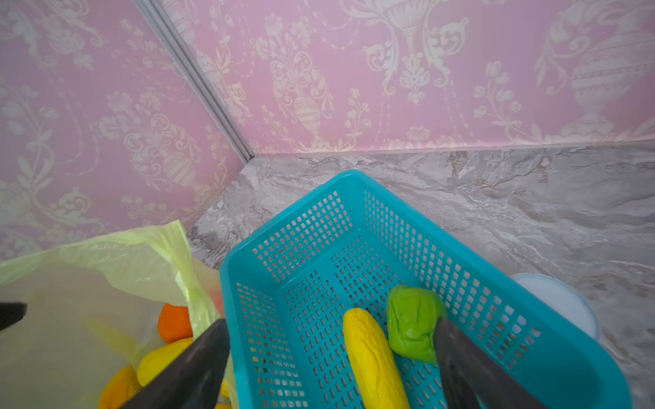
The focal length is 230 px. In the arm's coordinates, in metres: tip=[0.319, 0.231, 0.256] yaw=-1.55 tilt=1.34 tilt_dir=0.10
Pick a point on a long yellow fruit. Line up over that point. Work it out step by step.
Long yellow fruit: pixel (367, 344)
Spot straight below the gripper: below the image
Offset right in the image ≈ -0.021 m
Offset up in the image ≈ 0.057 m
Image right, in the arm's axes = (cos(yaw), sin(yaw)) = (cos(-1.55), sin(-1.55)) = (0.021, -1.000)
Image up, in the arm's axes = (-sin(yaw), cos(yaw)) = (1.000, 0.021)
Move = offset right × image right + offset up × image up = -0.021 × (0.021, -1.000) + 0.057 × (1.000, 0.021) = (0.057, 0.022) m
New position = tip + move = (0.319, 0.231) + (0.057, 0.022) = (0.376, 0.253) m
Distance to move = √(0.057² + 0.022²) = 0.061 m
Already lined up (within 0.02 m)? 0.061 ≥ 0.02, so no
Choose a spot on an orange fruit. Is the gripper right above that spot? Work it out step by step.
Orange fruit: pixel (174, 326)
Spot straight below the gripper: below the image
Offset right in the image ≈ -0.328 m
Offset up in the image ≈ 0.119 m
Image right, in the arm's axes = (cos(yaw), sin(yaw)) = (cos(-1.55), sin(-1.55)) = (0.021, -1.000)
Image up, in the arm's axes = (-sin(yaw), cos(yaw)) = (1.000, 0.021)
Move = offset right × image right + offset up × image up = -0.328 × (0.021, -1.000) + 0.119 × (1.000, 0.021) = (0.112, 0.330) m
New position = tip + move = (0.319, 0.231) + (0.112, 0.330) = (0.431, 0.561) m
Distance to move = √(0.112² + 0.330²) = 0.348 m
Lined up (within 0.02 m)? 0.348 ≥ 0.02, so no
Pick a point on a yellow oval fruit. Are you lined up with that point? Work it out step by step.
Yellow oval fruit: pixel (158, 360)
Spot straight below the gripper: below the image
Offset right in the image ≈ -0.337 m
Offset up in the image ≈ 0.077 m
Image right, in the arm's axes = (cos(yaw), sin(yaw)) = (cos(-1.55), sin(-1.55)) = (0.021, -1.000)
Image up, in the arm's axes = (-sin(yaw), cos(yaw)) = (1.000, 0.021)
Move = offset right × image right + offset up × image up = -0.337 × (0.021, -1.000) + 0.077 × (1.000, 0.021) = (0.070, 0.339) m
New position = tip + move = (0.319, 0.231) + (0.070, 0.339) = (0.389, 0.570) m
Distance to move = √(0.070² + 0.339²) = 0.346 m
Lined up (within 0.02 m)? 0.346 ≥ 0.02, so no
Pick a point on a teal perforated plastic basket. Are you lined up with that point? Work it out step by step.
Teal perforated plastic basket: pixel (324, 261)
Spot straight below the gripper: below the image
Offset right in the image ≈ -0.088 m
Offset up in the image ≈ 0.205 m
Image right, in the arm's axes = (cos(yaw), sin(yaw)) = (cos(-1.55), sin(-1.55)) = (0.021, -1.000)
Image up, in the arm's axes = (-sin(yaw), cos(yaw)) = (1.000, 0.021)
Move = offset right × image right + offset up × image up = -0.088 × (0.021, -1.000) + 0.205 × (1.000, 0.021) = (0.203, 0.092) m
New position = tip + move = (0.319, 0.231) + (0.203, 0.092) = (0.522, 0.323) m
Distance to move = √(0.203² + 0.092²) = 0.223 m
Lined up (within 0.02 m)? 0.223 ≥ 0.02, so no
